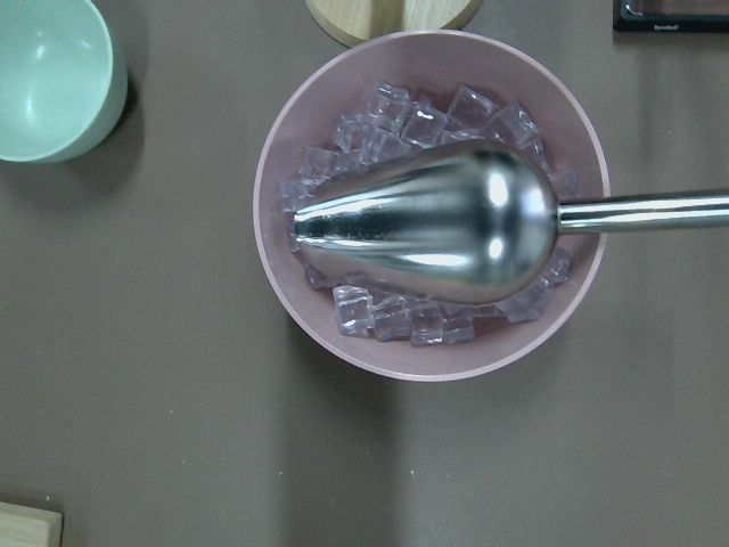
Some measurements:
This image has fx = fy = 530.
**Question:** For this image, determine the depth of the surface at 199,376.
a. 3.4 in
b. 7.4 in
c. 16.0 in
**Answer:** c. 16.0 in

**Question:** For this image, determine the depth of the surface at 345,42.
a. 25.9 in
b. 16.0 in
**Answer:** b. 16.0 in

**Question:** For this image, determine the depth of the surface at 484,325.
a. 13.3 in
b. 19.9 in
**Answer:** a. 13.3 in

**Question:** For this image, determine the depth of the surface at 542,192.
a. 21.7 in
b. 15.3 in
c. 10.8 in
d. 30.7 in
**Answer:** c. 10.8 in

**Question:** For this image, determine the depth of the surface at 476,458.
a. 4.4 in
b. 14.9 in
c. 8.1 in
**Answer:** b. 14.9 in

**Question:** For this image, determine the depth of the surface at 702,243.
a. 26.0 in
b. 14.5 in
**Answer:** b. 14.5 in

